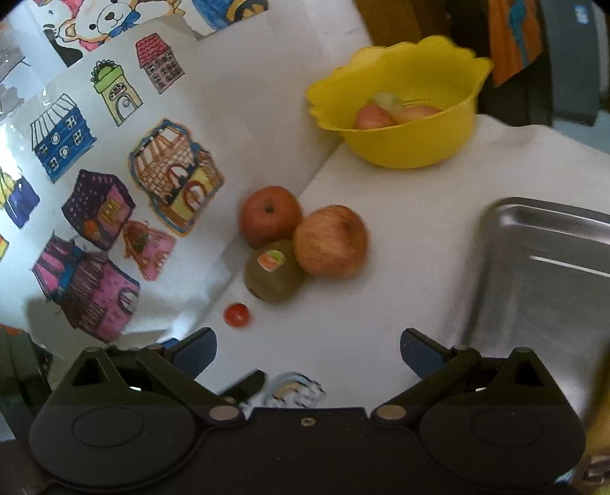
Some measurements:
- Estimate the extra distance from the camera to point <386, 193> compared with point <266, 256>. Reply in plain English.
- Behind point <266, 256>, at a greater camera distance, sits point <386, 193>, by 4.9 cm.
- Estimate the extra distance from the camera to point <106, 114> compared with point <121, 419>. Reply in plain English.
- Behind point <121, 419>, at a greater camera distance, sits point <106, 114>, by 13.4 cm.
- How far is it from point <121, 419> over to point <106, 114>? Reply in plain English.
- The Euclidean distance from point <121, 419> to point <106, 114> measures 25.2 cm.
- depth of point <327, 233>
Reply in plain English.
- The image puts point <327, 233> at a depth of 22.4 cm.
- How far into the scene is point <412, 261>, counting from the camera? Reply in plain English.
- The image puts point <412, 261> at a depth of 24.2 cm.
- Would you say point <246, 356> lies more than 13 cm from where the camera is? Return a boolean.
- True
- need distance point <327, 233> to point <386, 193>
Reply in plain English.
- Straight-line distance, point <327, 233> to point <386, 193>: 12.3 cm.
